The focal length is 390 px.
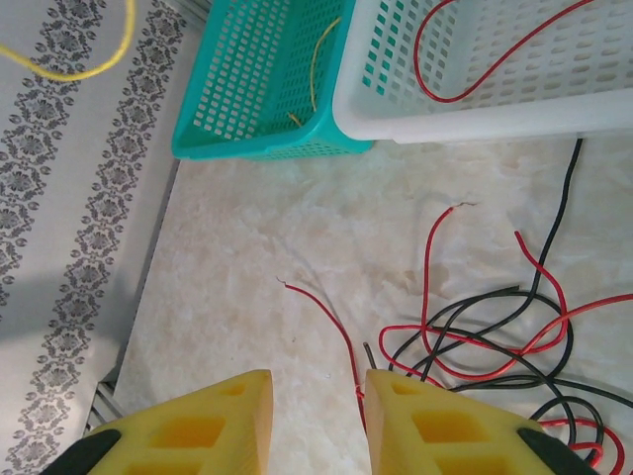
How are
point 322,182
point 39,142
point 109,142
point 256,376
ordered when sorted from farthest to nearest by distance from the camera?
point 109,142 → point 39,142 → point 322,182 → point 256,376

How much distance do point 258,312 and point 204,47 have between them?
0.333 m

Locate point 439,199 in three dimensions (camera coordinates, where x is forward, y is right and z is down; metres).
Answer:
(0.326, 0.103, -0.035)

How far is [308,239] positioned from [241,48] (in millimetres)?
277

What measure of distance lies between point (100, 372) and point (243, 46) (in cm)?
60.5

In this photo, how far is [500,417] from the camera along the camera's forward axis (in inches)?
2.66

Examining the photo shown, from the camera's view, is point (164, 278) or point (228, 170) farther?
point (164, 278)

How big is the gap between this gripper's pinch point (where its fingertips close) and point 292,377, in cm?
31.2

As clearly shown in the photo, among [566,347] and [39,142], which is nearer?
[566,347]

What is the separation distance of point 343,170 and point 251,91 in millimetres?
198

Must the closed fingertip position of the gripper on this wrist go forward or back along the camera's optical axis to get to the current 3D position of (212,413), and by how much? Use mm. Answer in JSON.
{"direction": "back", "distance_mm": 23}

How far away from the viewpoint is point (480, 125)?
20.2cm

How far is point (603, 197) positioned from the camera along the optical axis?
246 mm

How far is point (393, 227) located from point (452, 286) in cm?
7.9

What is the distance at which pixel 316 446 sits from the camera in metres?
0.347

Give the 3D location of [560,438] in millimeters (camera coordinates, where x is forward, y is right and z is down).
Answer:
(231, 146, 118)

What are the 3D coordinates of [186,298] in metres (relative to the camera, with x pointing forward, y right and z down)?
(0.563, -0.189, 0.082)

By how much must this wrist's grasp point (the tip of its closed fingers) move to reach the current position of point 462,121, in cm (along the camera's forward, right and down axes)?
(11.5, 7.8, -10.0)

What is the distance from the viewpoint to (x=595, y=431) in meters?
0.221

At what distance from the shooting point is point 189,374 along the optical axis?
20.03 inches

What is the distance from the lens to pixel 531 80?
0.948 feet

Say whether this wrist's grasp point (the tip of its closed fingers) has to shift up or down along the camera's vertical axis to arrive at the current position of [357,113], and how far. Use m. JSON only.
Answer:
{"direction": "up", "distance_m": 0.125}

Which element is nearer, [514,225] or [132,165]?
[514,225]

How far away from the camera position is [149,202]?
0.738 metres

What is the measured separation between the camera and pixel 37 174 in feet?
1.996

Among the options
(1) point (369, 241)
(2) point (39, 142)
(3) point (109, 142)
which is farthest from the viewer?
(3) point (109, 142)

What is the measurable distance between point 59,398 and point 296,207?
554 mm
